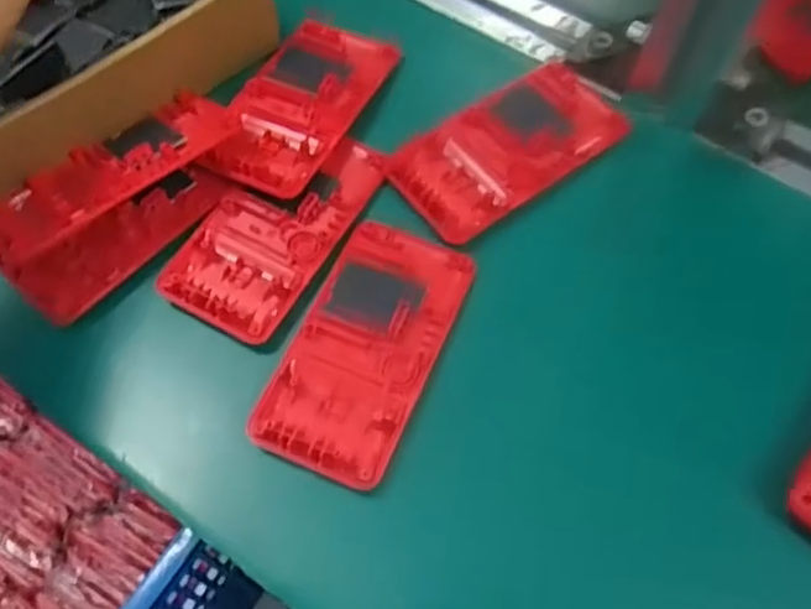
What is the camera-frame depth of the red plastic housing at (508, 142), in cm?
38.5
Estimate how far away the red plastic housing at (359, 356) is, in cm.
33.9
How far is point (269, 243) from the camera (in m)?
0.363
